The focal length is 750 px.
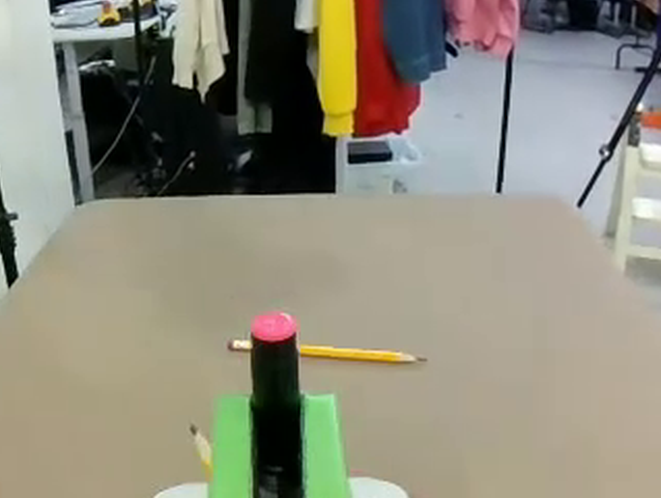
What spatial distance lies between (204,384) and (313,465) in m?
0.453

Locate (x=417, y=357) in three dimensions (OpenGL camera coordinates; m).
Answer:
(0.069, -0.085, -0.589)

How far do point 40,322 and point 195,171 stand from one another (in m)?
2.549

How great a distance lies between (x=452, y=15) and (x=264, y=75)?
514 mm

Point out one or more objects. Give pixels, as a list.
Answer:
- pen (272, 467)

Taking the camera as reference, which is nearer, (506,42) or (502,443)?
(502,443)

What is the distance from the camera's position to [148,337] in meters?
0.622

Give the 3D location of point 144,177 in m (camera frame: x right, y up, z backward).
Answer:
(-0.850, 0.327, -3.367)

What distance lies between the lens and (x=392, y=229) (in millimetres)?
805

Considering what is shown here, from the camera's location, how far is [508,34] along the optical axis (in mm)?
1835

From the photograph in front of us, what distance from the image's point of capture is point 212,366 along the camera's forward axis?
1.919 feet

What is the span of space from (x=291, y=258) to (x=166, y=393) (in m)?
0.235

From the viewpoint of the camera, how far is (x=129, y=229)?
81.4 cm

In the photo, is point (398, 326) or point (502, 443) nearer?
point (502, 443)

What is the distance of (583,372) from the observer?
0.570 meters

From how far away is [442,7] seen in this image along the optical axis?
5.991 feet

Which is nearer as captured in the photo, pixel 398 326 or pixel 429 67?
pixel 398 326

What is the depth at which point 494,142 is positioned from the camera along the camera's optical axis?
3.886 meters
